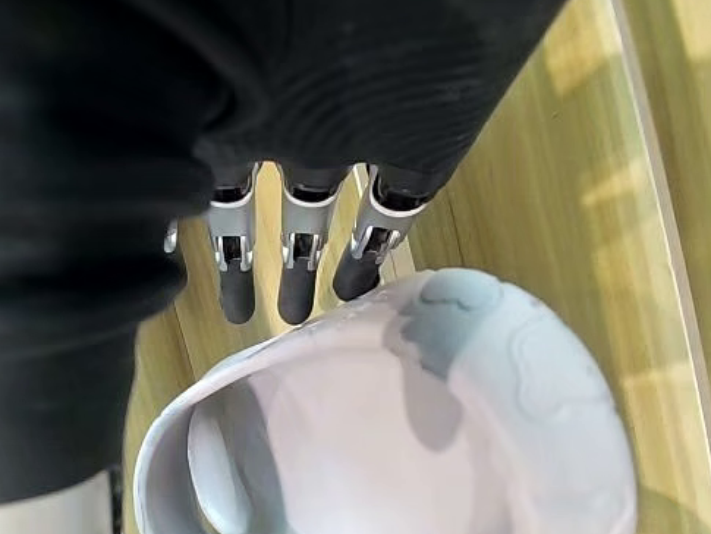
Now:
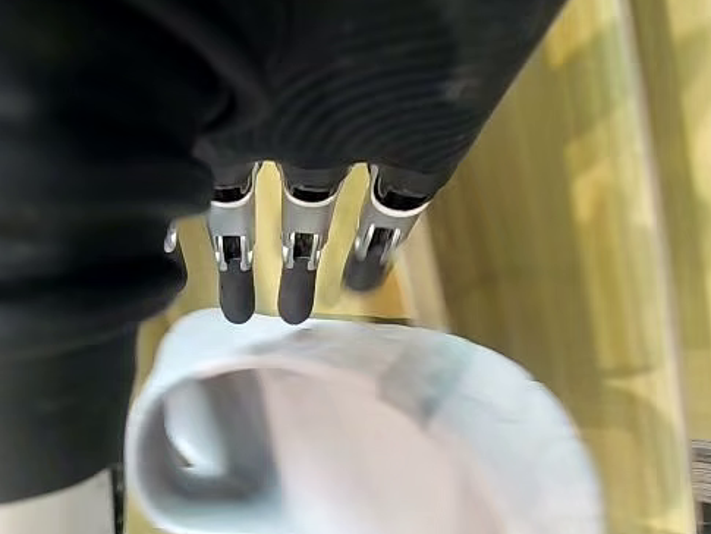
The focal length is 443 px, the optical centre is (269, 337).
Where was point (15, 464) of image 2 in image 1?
on the gripper
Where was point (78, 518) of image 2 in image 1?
on the gripper
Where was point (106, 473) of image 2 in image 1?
on the gripper
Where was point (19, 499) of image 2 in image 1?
on the gripper
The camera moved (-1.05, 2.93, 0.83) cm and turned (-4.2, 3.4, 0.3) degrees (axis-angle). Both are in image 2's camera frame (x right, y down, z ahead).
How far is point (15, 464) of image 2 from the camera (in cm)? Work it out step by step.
In image 1: it moves with the camera, so can't triangulate
Depth ≈ 5.0 cm
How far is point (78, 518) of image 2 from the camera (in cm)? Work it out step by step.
In image 1: it moves with the camera, so can't triangulate
Depth ≈ 5.7 cm
